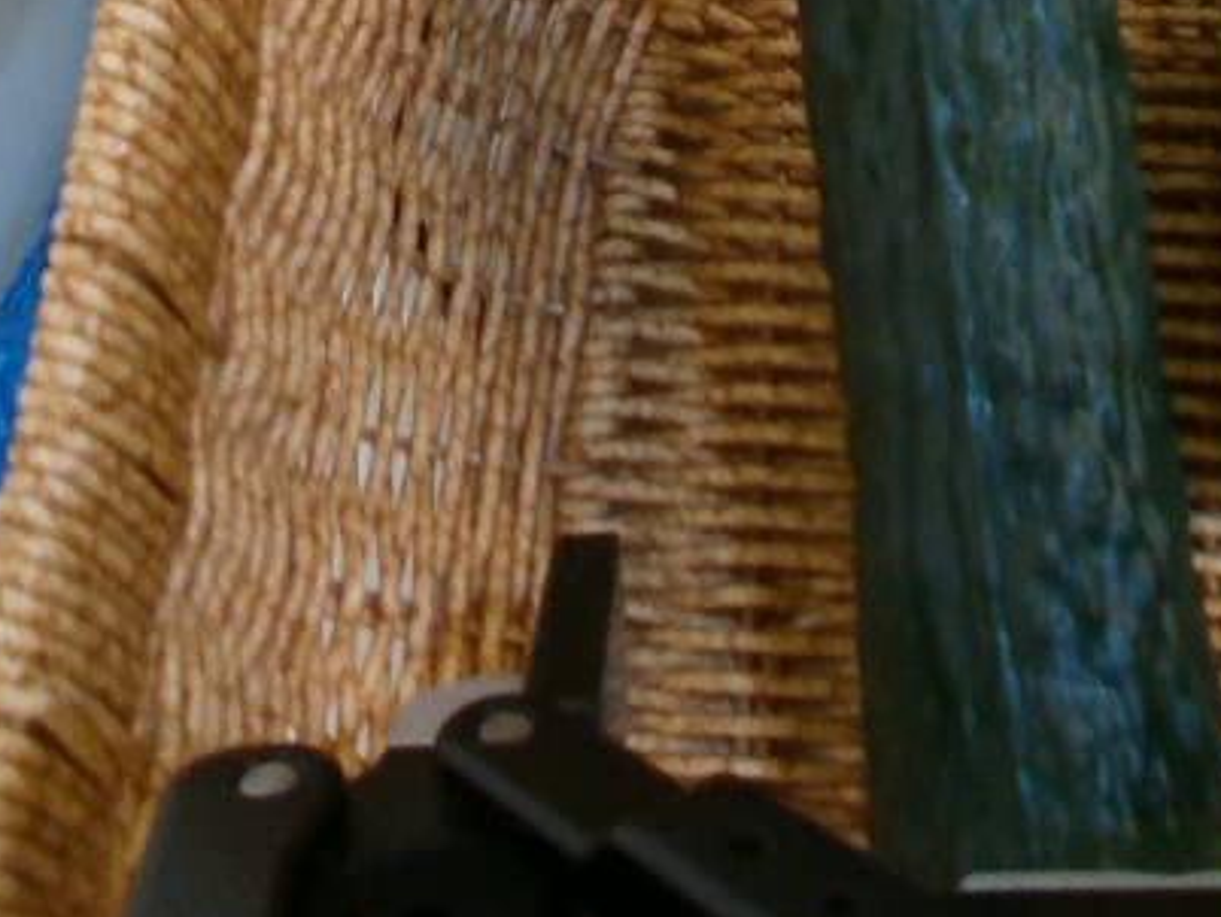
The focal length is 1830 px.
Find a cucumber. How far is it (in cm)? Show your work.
Location: (1040, 684)
Edges: (824, 220), (1141, 190)
Apparent size = sqrt((1141 - 824)^2 + (220 - 190)^2) = 318 px
Real size ≈ 3.3 cm
Depth = focal length * real size / apparent size = 1830 * 3.3 / 318 = 19.0 cm
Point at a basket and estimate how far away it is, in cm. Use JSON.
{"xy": [432, 280], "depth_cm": 22.9}
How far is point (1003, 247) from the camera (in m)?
0.183
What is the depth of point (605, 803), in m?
0.119
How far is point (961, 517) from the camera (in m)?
0.181
